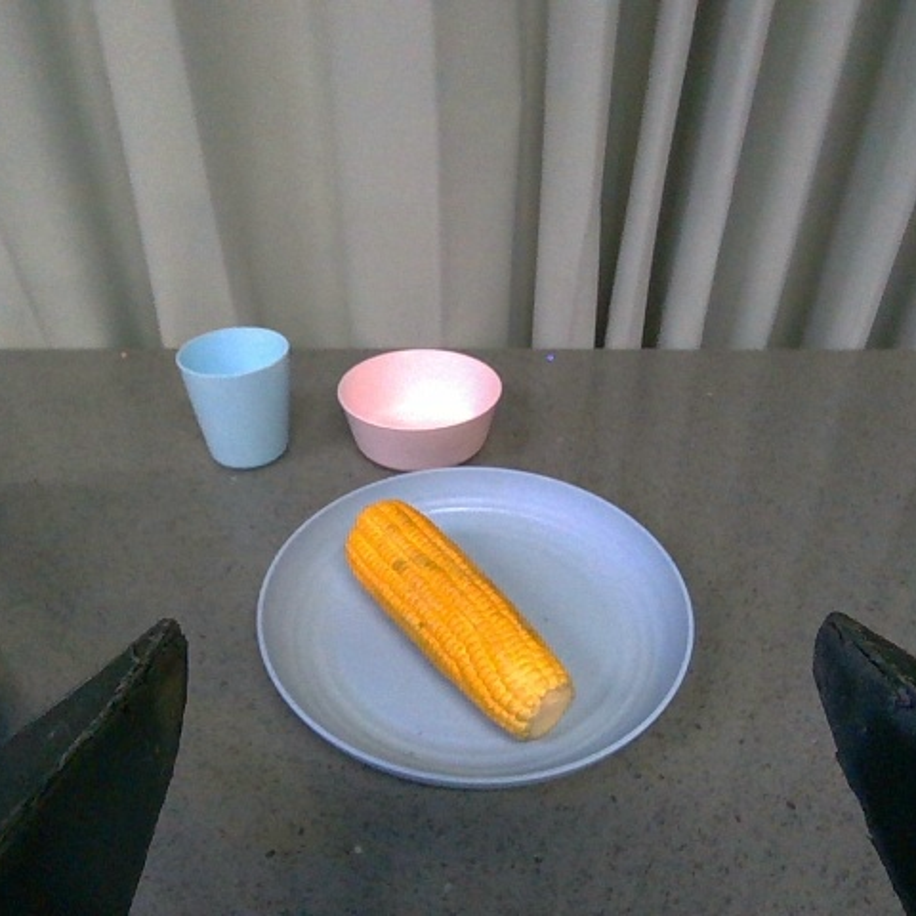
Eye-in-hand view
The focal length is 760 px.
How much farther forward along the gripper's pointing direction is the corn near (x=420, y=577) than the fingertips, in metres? 0.229 metres
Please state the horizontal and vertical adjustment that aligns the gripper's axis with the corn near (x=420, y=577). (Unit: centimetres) 1.6 centimetres to the left and 17.1 centimetres down
